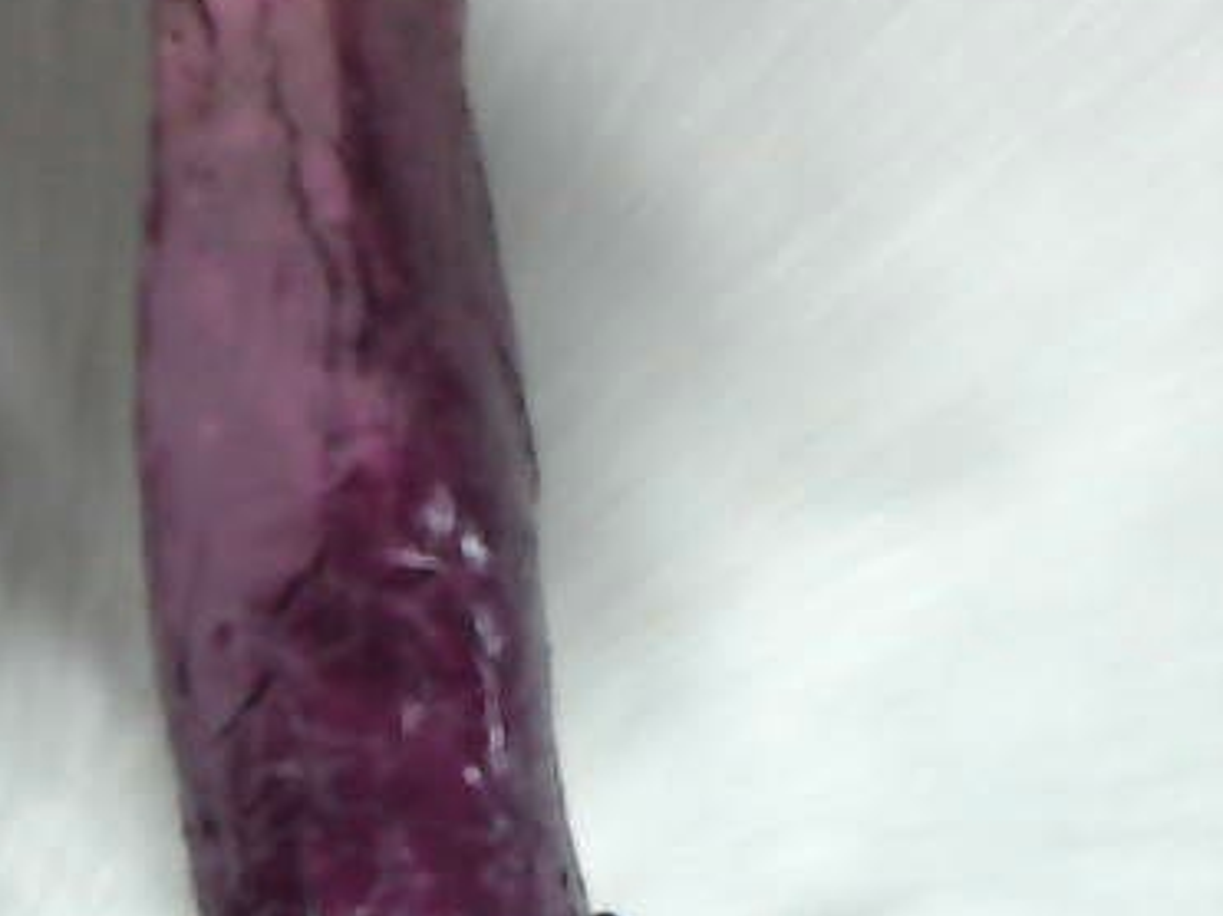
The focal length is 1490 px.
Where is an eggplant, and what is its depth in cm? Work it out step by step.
Position in the image: (334, 423)
Edges: (164, 693), (547, 644)
Span in pixels = sqrt((547 - 164)**2 + (693 - 644)**2) = 386 px
Actual span ~ 2.8 cm
Distance = focal length * actual span / span in pixels = 1490 * 2.8 / 386 = 10.8 cm
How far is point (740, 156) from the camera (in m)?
0.162
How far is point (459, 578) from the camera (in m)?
0.102
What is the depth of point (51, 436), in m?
0.164
